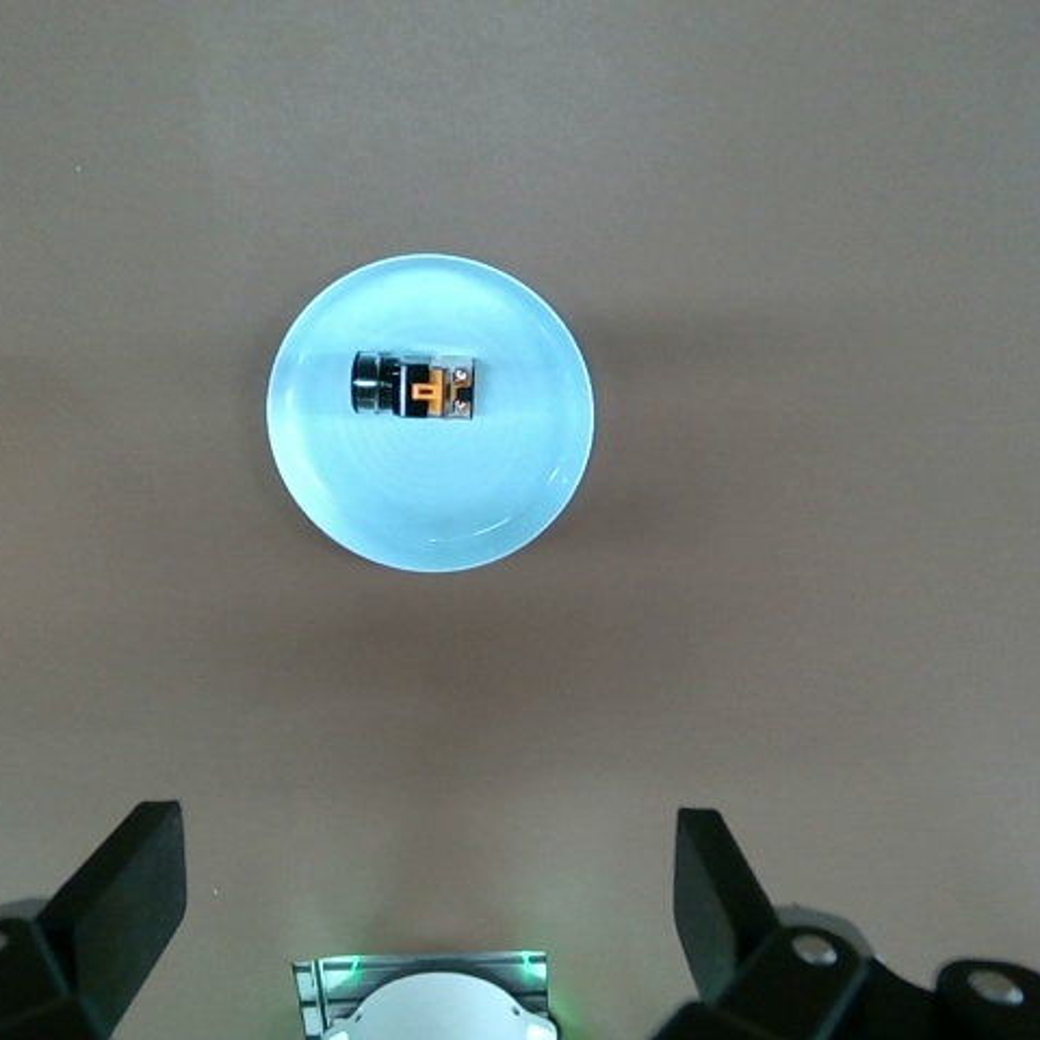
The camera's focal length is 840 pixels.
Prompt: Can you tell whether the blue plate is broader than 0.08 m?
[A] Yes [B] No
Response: A

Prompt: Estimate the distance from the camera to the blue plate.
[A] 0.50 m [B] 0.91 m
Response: A

